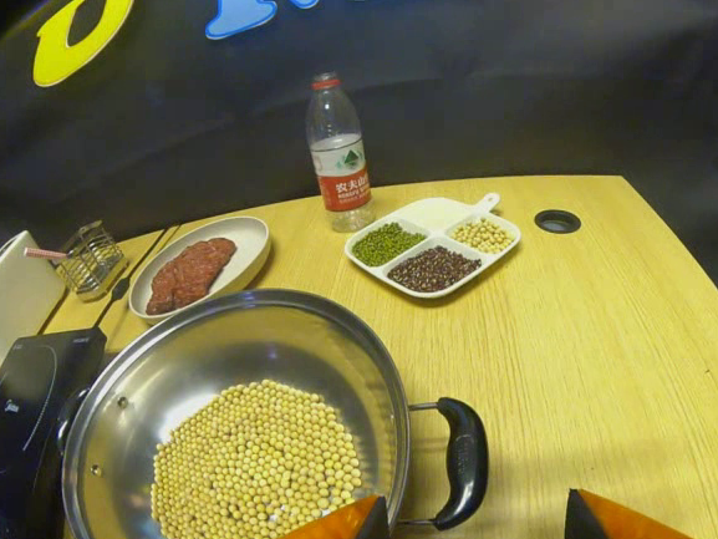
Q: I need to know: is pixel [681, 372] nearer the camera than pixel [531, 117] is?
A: yes
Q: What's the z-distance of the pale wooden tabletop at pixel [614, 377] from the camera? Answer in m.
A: 0.233m
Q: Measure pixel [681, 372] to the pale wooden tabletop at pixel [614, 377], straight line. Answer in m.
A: 0.058m
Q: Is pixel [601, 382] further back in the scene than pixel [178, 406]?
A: no
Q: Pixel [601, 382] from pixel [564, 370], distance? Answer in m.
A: 0.030m
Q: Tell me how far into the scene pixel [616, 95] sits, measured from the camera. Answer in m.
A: 0.425m
